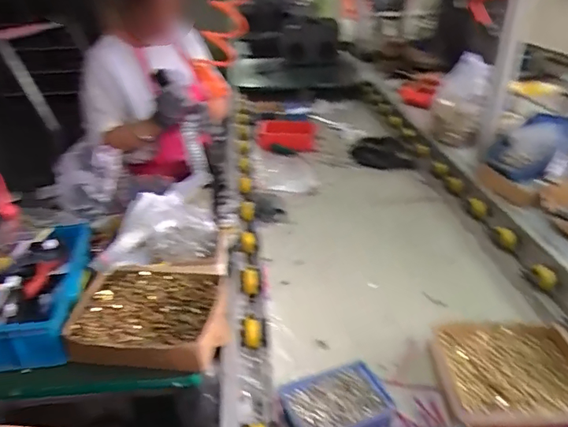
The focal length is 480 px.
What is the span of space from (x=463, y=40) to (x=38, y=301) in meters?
1.865

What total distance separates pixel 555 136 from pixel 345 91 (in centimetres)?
106.0

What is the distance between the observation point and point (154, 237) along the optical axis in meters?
0.870

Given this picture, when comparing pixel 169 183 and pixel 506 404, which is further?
pixel 169 183

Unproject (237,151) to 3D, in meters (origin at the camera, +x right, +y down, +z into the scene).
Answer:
(-0.158, -0.207, 1.612)

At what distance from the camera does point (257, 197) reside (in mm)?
1277

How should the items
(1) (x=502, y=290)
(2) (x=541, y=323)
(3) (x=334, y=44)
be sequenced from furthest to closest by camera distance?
1. (3) (x=334, y=44)
2. (1) (x=502, y=290)
3. (2) (x=541, y=323)

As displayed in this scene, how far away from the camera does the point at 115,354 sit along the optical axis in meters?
0.661

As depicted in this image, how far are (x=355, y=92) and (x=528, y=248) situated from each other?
118.2 centimetres

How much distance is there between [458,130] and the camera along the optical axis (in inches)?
54.66

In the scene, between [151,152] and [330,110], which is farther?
[330,110]

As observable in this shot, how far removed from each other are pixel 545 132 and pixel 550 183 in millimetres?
124

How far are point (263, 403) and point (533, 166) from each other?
0.841 metres

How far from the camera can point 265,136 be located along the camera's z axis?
5.512 ft

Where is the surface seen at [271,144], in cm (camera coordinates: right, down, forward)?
(-4.6, -24.2, 169.3)

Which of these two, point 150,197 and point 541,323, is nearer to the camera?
point 541,323

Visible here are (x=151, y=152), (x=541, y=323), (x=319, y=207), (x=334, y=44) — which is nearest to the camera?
(x=541, y=323)

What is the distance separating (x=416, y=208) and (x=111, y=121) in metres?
0.923

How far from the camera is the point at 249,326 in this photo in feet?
2.610

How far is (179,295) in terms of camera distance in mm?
772

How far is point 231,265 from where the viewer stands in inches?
35.68

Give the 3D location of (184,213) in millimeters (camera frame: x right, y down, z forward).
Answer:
(-189, 0, 895)

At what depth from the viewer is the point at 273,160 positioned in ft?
5.309
